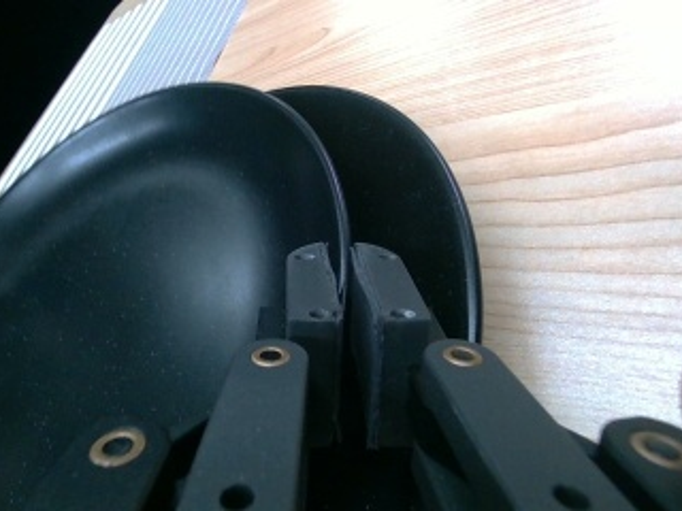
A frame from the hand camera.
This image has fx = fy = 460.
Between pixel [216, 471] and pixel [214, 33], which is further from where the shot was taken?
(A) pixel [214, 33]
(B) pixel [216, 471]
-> A
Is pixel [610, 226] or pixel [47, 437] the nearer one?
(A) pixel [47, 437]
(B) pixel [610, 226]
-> B
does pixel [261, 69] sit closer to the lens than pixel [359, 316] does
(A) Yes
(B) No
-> B
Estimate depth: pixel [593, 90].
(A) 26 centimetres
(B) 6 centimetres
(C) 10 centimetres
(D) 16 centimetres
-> D
